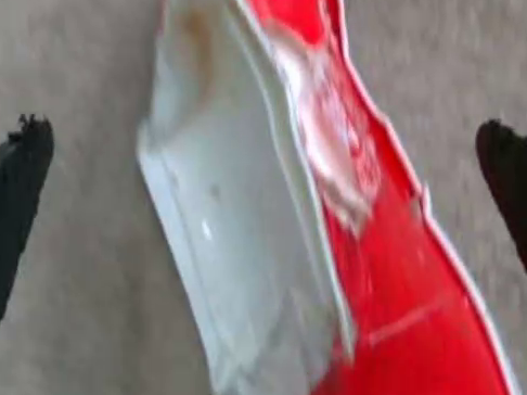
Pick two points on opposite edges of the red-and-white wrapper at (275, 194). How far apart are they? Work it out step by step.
Real size ≈ 9.1 cm
Edge pixels: (167, 240), (400, 143)
Size in pixels = √((400 - 167)² + (240 - 143)²) = 252 px
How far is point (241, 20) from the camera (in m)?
0.152
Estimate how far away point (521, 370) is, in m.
0.195
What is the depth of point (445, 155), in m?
0.219
